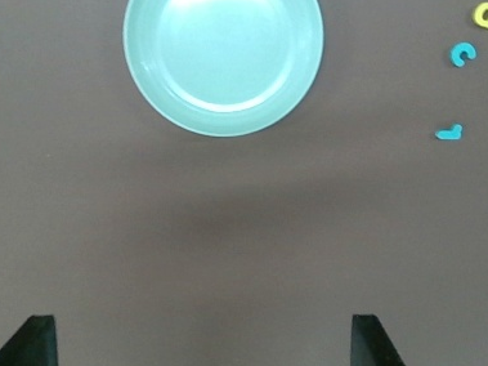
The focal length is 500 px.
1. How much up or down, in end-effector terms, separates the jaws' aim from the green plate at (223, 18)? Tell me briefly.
Should be 0.152m up.
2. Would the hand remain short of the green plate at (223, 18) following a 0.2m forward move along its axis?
yes
